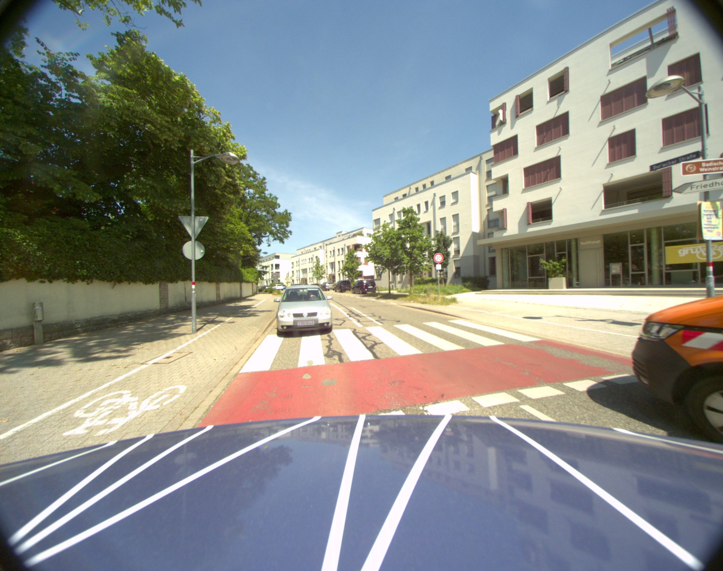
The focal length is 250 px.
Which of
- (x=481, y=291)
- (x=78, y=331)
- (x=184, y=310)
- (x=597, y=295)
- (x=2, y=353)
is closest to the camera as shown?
(x=2, y=353)

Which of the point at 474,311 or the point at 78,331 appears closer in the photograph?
the point at 78,331

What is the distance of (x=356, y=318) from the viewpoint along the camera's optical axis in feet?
36.3

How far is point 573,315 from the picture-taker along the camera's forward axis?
31.6 ft

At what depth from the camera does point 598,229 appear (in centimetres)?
1641

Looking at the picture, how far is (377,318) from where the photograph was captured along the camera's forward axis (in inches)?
438

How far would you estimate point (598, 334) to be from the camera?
681cm

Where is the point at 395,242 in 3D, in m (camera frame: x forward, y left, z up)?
(17.57, -2.24, 3.16)

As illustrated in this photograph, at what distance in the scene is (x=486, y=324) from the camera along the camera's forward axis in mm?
8677

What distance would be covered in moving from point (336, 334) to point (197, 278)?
1111 cm

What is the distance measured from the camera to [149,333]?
8.43 m

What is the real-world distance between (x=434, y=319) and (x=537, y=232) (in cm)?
1334

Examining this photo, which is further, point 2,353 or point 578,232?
point 578,232

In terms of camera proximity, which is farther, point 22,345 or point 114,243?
point 114,243

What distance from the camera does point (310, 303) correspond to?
791cm

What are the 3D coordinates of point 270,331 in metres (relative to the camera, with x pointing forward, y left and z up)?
(9.03, 3.30, -1.53)

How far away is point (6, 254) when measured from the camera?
19.6ft

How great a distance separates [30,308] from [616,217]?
87.6 ft

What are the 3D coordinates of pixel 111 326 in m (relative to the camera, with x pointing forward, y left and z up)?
(8.79, 8.69, -1.33)

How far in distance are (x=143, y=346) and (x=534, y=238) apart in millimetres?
23313

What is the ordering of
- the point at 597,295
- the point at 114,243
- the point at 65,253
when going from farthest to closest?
1. the point at 597,295
2. the point at 114,243
3. the point at 65,253

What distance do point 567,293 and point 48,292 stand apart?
22.7 metres

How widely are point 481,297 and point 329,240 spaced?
5456 centimetres
